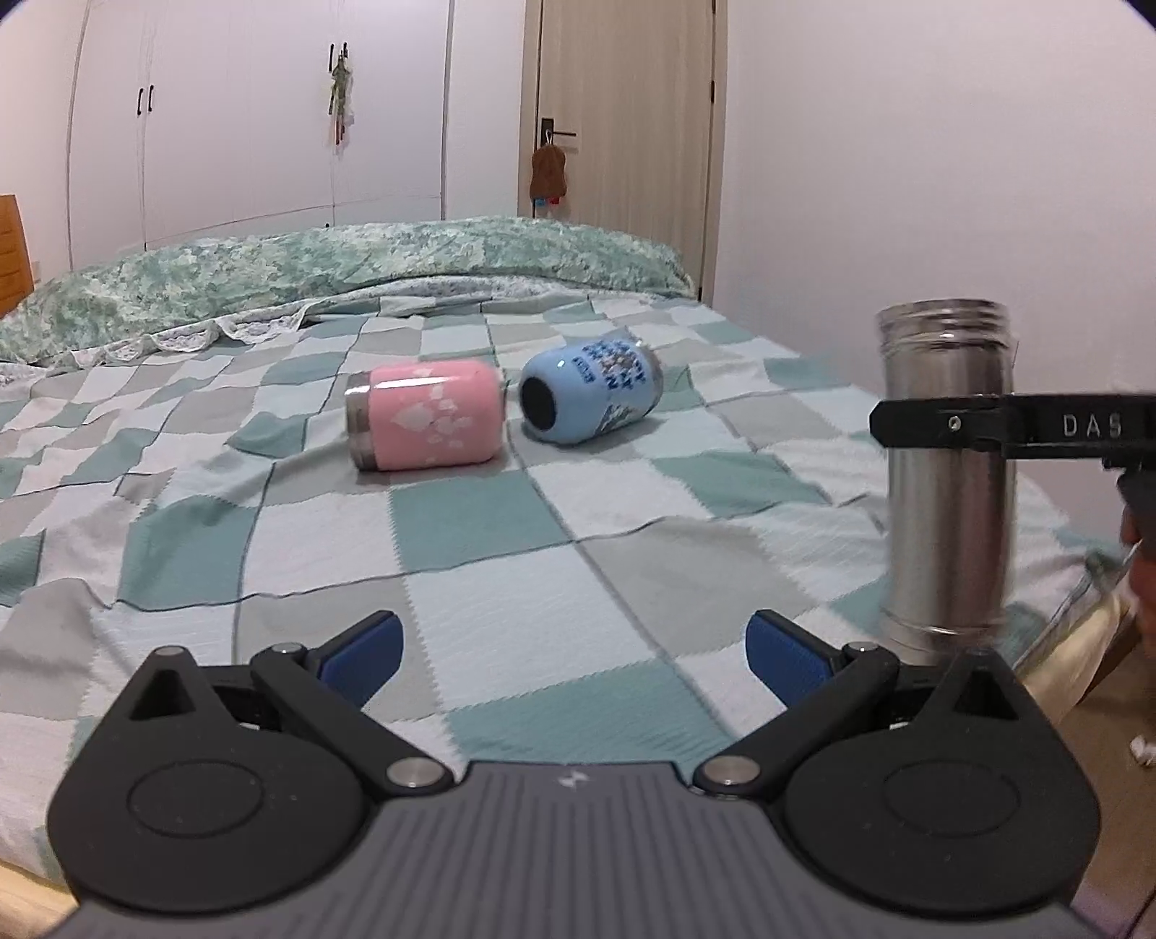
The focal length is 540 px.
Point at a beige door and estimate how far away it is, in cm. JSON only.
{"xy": [626, 109], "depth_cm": 189.1}
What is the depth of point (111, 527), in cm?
27.0
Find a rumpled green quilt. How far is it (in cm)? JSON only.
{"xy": [347, 268], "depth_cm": 88.8}
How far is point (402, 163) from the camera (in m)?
1.758
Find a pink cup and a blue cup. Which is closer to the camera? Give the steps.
Pink cup: pixel (425, 416), depth ≈ 37.8 cm
Blue cup: pixel (589, 391), depth ≈ 43.0 cm
Comparison: 37.8 < 43.0
Closer: pink cup
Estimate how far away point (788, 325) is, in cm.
199.4
